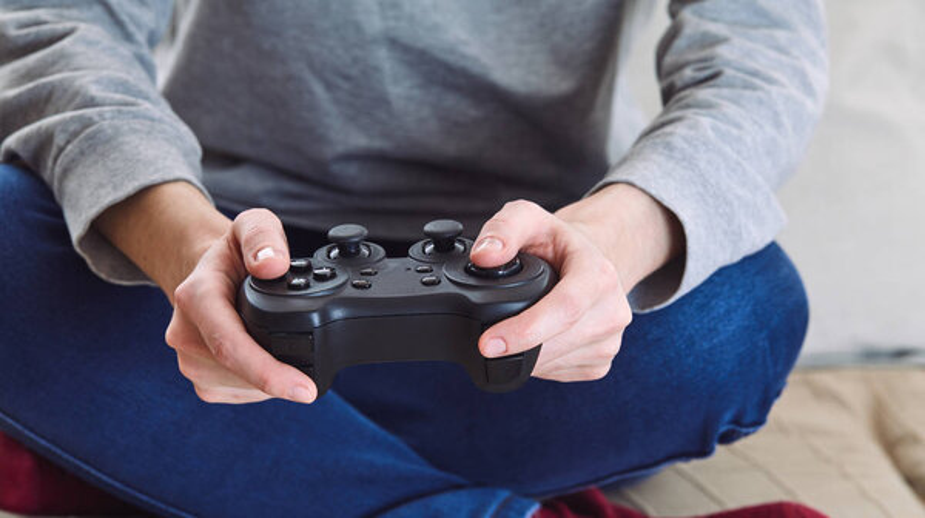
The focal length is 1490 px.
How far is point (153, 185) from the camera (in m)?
0.857
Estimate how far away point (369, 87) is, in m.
1.026
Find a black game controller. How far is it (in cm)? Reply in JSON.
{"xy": [392, 306], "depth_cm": 72.1}
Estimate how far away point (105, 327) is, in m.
0.894
